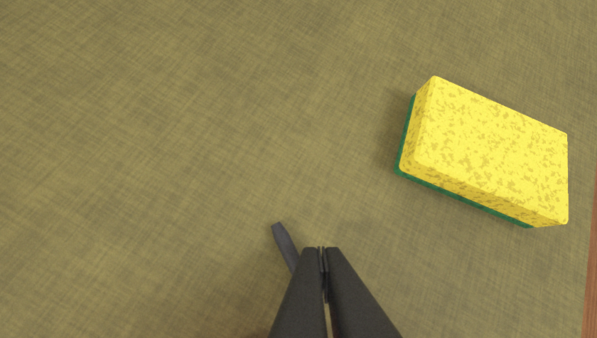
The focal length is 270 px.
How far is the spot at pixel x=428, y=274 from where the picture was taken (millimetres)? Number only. 158
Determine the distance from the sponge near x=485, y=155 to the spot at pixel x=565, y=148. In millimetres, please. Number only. 62
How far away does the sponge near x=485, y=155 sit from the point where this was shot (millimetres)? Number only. 159
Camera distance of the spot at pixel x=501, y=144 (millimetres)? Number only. 164
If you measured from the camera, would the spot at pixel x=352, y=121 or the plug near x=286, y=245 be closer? plug near x=286, y=245
